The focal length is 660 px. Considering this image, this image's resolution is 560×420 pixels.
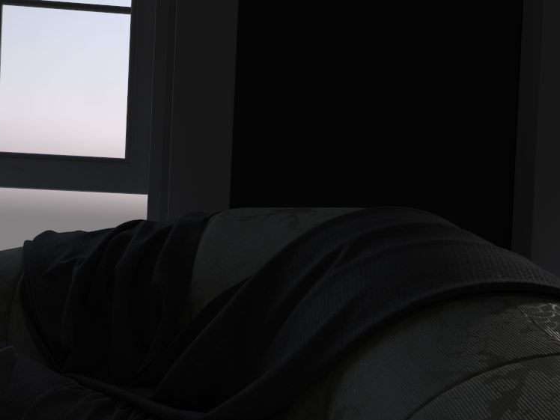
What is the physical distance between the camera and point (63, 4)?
2.00 m

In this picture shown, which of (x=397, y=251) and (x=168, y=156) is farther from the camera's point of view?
(x=168, y=156)

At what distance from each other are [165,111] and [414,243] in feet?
3.97

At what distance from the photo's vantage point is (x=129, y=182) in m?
1.99

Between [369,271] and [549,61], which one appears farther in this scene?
[549,61]

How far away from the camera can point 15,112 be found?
1.98 m

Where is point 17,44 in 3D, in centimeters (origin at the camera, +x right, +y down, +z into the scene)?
(-78, -49, 199)

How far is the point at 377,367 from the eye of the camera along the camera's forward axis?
2.55 feet

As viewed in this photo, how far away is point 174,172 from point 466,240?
3.77ft

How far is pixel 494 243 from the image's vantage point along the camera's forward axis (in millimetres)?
2187

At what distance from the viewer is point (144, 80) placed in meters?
2.00

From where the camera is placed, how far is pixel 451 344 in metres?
0.72

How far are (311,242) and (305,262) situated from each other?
4cm

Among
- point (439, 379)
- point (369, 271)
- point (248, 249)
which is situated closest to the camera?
point (439, 379)

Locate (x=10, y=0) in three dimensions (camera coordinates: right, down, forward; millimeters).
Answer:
(-802, -622, 1983)

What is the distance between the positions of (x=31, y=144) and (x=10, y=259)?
2.11ft

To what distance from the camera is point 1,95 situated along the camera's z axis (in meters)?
1.98

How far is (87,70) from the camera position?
2011mm

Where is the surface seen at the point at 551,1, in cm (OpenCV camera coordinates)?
(83, -64, 208)

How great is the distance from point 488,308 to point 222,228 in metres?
0.64

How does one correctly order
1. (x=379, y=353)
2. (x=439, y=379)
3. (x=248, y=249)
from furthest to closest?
(x=248, y=249) → (x=379, y=353) → (x=439, y=379)

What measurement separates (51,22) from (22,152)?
0.40m

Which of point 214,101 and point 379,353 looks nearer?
point 379,353
